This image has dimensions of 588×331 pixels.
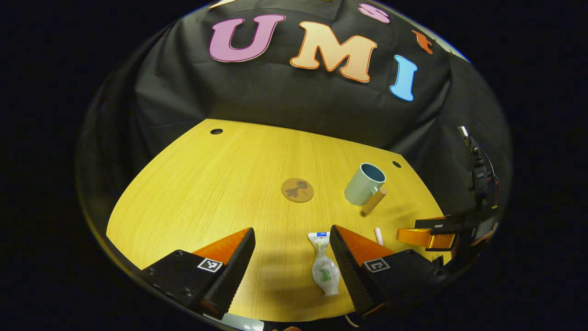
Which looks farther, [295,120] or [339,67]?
[295,120]

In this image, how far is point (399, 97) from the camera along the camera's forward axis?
1.621 feet

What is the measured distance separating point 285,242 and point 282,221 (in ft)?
0.175

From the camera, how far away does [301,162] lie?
466 mm

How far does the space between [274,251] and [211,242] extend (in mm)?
117

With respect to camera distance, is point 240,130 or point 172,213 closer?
point 172,213

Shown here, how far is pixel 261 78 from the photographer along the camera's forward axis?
0.469 m

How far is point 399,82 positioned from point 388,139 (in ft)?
1.224

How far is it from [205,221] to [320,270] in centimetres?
23.5

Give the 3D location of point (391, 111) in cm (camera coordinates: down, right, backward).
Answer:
(-32.6, 47.9, -55.4)

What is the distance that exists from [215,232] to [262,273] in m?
0.121

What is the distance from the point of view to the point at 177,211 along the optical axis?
0.229 meters

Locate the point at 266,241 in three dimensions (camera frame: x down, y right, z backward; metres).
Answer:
(0.148, -0.050, -0.237)

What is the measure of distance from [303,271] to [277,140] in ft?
1.598

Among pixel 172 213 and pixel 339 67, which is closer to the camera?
pixel 172 213

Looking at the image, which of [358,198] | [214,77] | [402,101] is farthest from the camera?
[402,101]

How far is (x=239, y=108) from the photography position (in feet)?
1.851

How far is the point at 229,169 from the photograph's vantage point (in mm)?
372

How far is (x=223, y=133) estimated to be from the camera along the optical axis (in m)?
0.515

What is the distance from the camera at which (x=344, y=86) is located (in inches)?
19.47

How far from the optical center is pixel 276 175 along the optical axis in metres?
0.393

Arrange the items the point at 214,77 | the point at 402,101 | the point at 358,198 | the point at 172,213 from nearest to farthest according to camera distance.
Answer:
the point at 172,213, the point at 358,198, the point at 214,77, the point at 402,101

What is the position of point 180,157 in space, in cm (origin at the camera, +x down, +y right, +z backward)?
(-4.5, -35.5, -36.1)
